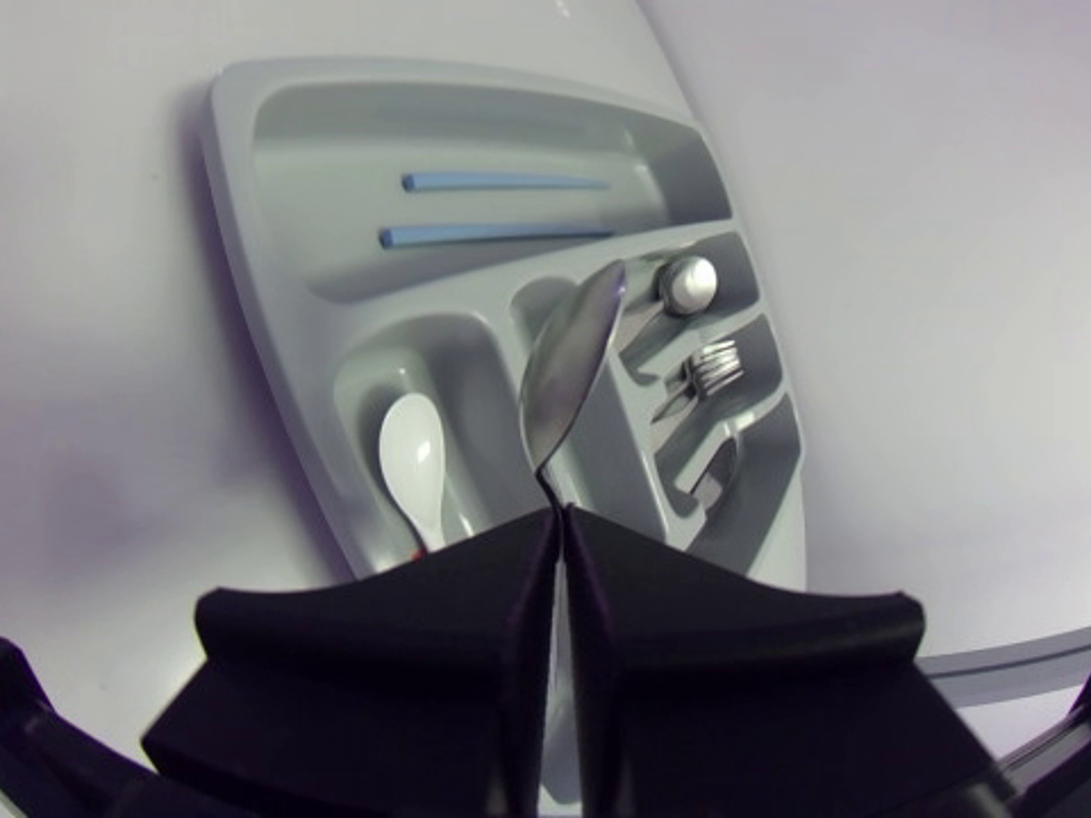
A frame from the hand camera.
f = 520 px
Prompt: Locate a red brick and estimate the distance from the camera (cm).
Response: red brick not found

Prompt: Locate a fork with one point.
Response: column 708, row 371

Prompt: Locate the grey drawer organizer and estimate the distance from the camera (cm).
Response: column 451, row 126, 19.6 centimeters

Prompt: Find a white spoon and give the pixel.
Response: column 414, row 464

